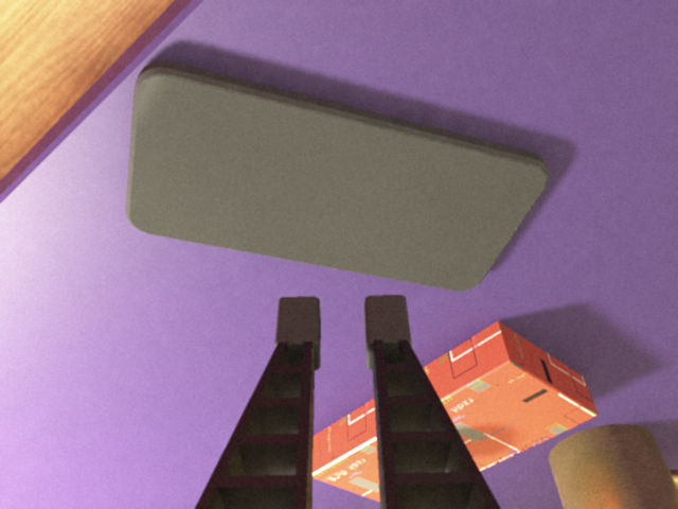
With a tolerance of 0.018 meters, is the gripper pointed at the spot at (434, 79)?
No.
With a tolerance of 0.014 meters, is the gripper pointed at the phone?
No.
With a tolerance of 0.049 meters, is the gripper pointed at the spot at (253, 170)?
Yes.
